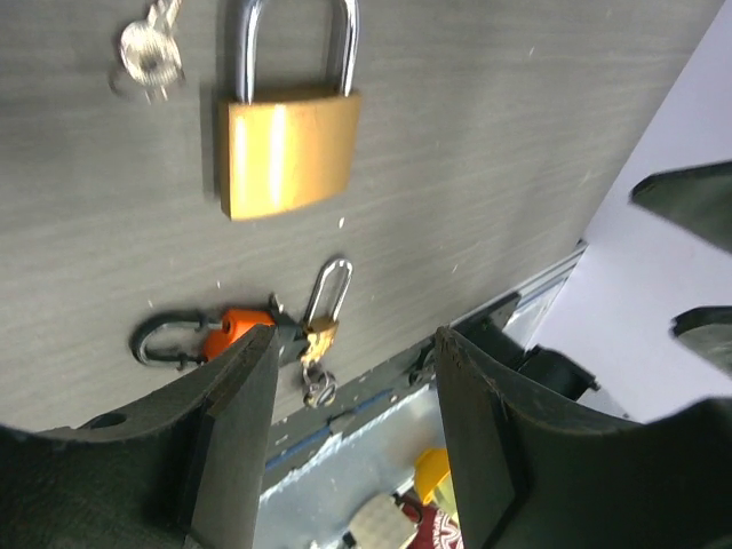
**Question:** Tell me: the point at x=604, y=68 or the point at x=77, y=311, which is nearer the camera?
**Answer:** point at x=77, y=311

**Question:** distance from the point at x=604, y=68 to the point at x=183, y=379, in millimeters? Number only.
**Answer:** 433

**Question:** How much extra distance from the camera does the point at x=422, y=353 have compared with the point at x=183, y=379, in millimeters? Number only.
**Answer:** 405

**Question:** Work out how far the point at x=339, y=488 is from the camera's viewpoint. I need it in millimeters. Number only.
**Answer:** 594

